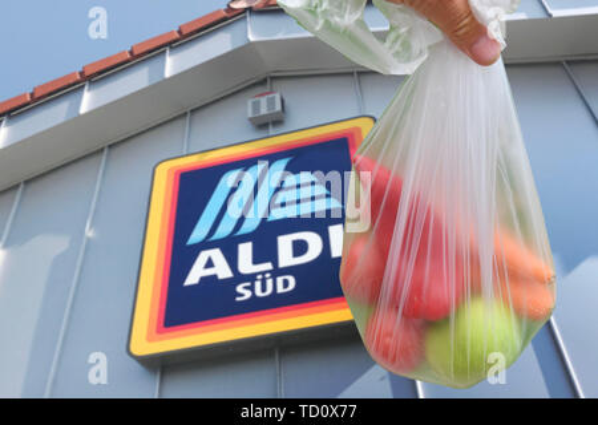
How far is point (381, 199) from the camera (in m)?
0.80
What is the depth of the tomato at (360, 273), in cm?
79.7
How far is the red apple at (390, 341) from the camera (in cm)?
77.2
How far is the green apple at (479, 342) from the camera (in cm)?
75.6
